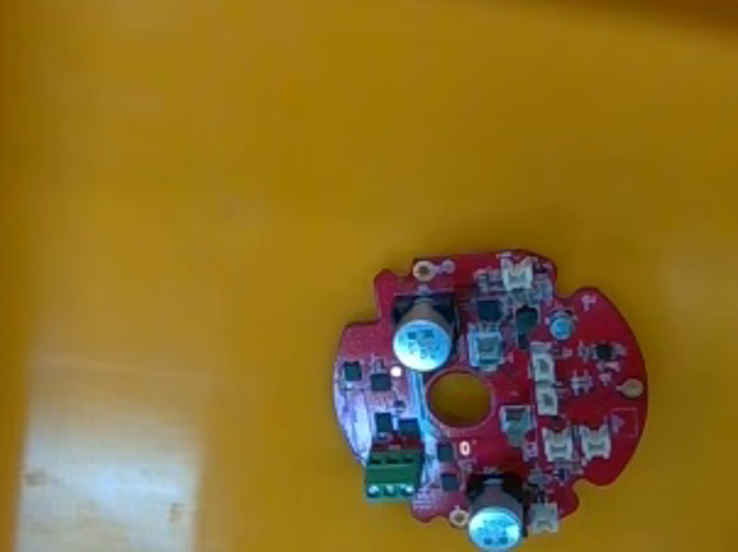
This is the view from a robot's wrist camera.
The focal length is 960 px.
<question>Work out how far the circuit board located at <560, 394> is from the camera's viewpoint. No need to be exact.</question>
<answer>28 centimeters.</answer>
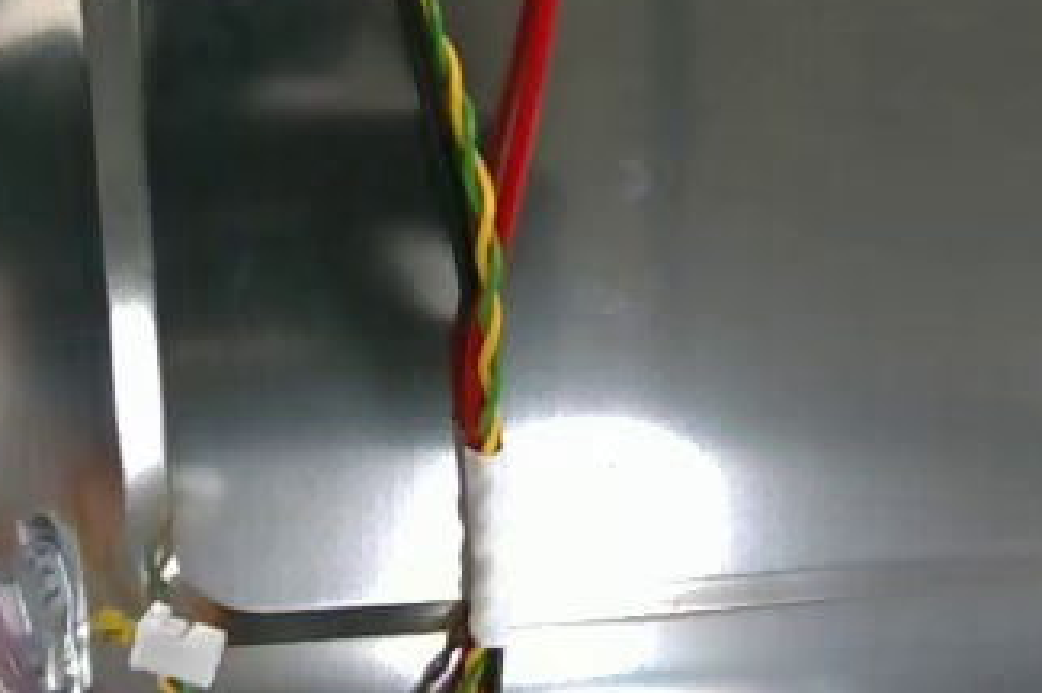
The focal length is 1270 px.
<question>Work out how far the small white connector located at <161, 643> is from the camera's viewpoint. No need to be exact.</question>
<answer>14 centimeters.</answer>
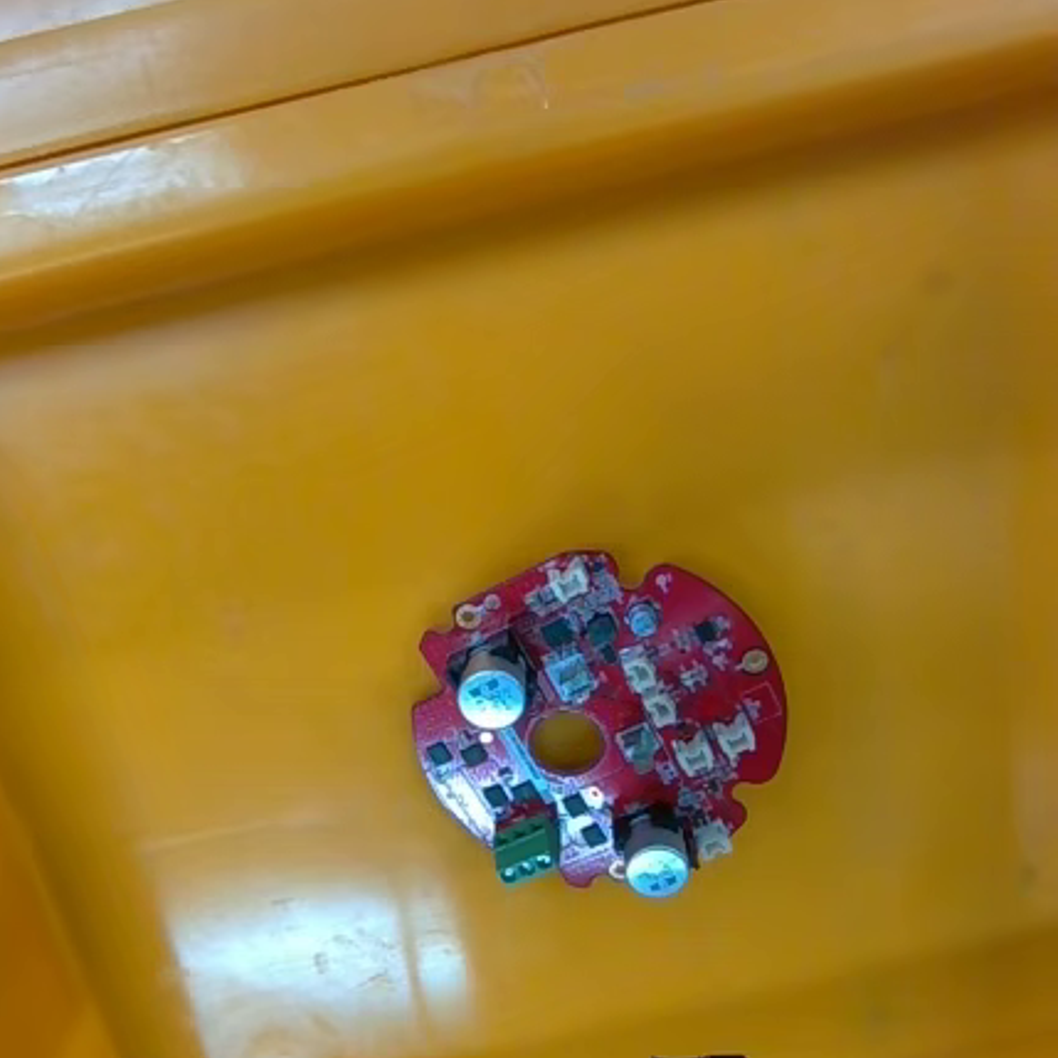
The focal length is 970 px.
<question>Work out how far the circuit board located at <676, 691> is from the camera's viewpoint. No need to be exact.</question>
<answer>24 centimeters.</answer>
